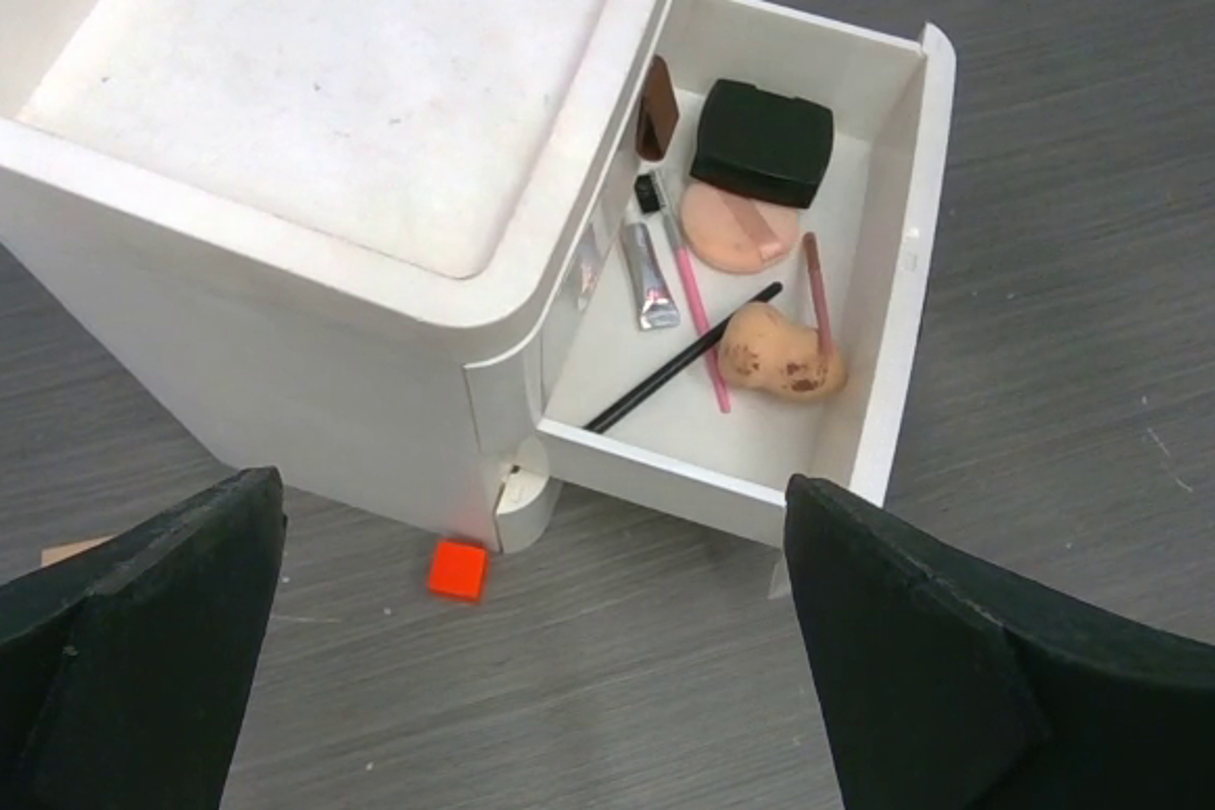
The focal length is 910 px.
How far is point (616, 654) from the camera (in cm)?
44.8
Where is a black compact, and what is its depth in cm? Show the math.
Location: (765, 140)
Edge pixels: (699, 127), (828, 162)
Span in pixels = sqrt((828 - 699)**2 + (162 - 127)**2) = 134 px
Real span ~ 6.5 cm
Depth = focal length * real span / span in pixels = 910 * 6.5 / 134 = 44.1 cm
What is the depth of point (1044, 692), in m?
0.07
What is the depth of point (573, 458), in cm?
36.0
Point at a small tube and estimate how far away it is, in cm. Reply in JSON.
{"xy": [660, 314], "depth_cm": 42.7}
